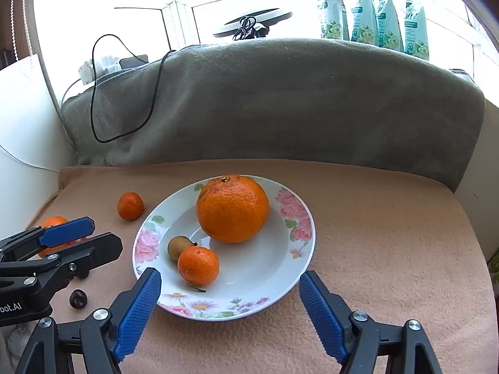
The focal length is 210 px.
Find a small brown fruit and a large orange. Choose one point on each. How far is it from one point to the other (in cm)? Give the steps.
Small brown fruit: pixel (178, 244), depth ≈ 20.1 cm
Large orange: pixel (231, 204), depth ≈ 18.4 cm
Offset in the image plane ≈ 6.4 cm
Depth offset = 20.1 - 18.4 = 1.7 cm
Total distance = √(offset in the image plane² + depth offset²) = √(6.4² + 1.7²) = 6.6 cm
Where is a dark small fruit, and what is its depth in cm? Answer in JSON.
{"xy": [78, 299], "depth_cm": 18.0}
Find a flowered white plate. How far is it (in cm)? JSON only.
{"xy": [262, 268], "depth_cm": 18.6}
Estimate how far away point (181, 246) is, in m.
0.20
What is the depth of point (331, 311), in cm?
7.3
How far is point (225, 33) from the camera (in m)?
0.38
